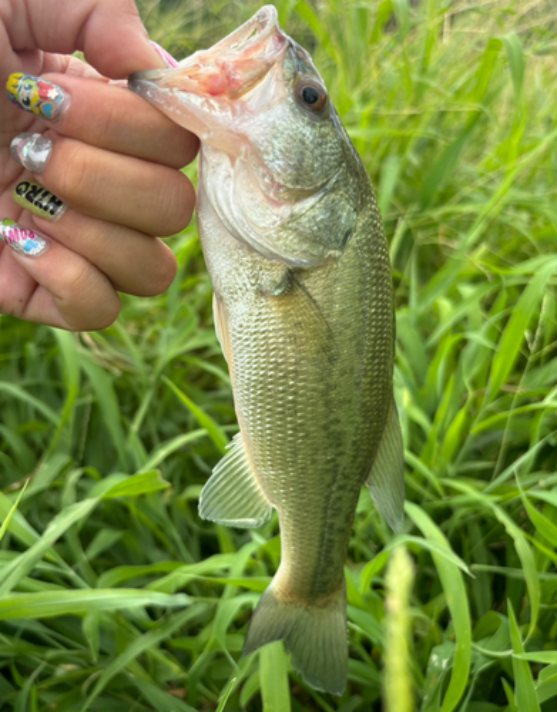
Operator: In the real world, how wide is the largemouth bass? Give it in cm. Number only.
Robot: 4.4
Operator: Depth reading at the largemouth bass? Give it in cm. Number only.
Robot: 23.5
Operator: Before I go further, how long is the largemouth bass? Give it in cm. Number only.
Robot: 17.5
